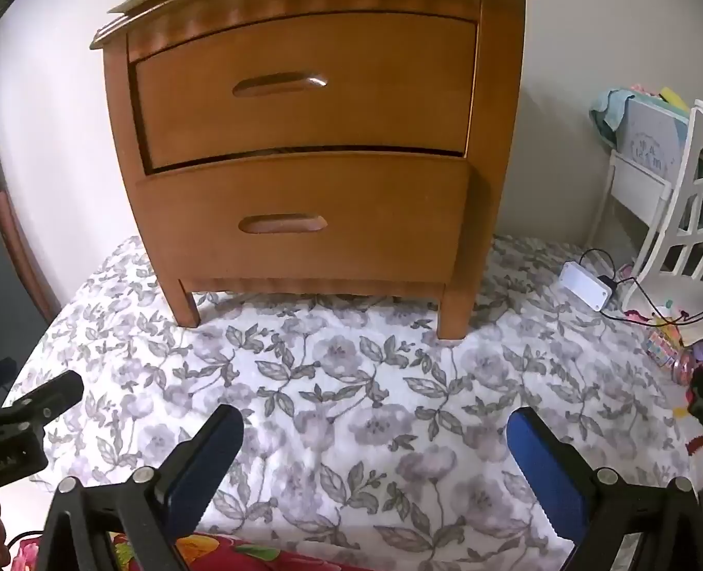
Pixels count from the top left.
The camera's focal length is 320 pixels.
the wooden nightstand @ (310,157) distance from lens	29.7 centimetres
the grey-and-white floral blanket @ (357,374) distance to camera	41.2 centimetres
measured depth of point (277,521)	25.8 centimetres
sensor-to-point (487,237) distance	35.1 centimetres
